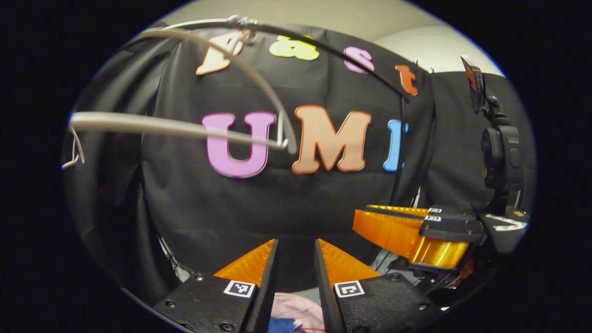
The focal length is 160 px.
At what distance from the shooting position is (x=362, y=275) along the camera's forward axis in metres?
0.072

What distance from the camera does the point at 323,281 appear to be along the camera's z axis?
0.232 ft

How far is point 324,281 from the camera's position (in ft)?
0.230

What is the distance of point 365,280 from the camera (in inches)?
2.37

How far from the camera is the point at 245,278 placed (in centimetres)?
7.1

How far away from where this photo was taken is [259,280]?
0.233 ft
